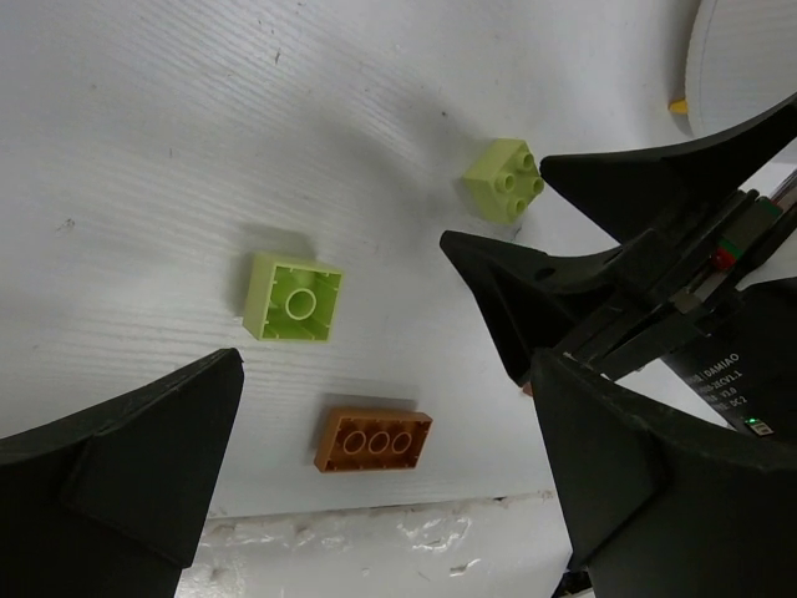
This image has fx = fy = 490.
Relative to the upturned yellow-green lego near [294, 299], the gripper is on the right.
For the upturned yellow-green lego near [294, 299] versus the upturned orange-brown lego near [372, 440] in the camera frame, the vertical direction is up.
